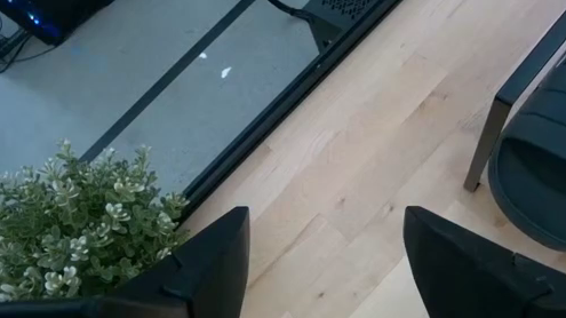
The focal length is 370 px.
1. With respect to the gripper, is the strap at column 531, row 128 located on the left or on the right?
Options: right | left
right
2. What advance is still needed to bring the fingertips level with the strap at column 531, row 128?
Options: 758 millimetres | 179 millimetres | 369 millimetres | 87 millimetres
179 millimetres
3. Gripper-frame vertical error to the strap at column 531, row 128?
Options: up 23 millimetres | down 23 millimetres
down 23 millimetres
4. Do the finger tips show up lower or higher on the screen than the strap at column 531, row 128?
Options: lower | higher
lower
